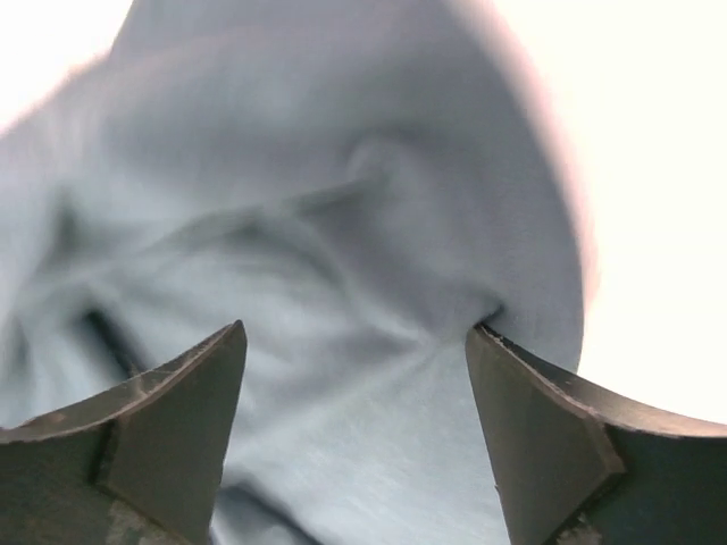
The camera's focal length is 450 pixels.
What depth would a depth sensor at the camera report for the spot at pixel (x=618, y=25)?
The spot at pixel (x=618, y=25) sits about 103 millimetres away.
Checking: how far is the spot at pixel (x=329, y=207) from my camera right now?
146 millimetres or so.
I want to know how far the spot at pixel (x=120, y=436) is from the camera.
Estimated at 72 millimetres.
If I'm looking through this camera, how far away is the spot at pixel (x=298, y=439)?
That's 196 millimetres.
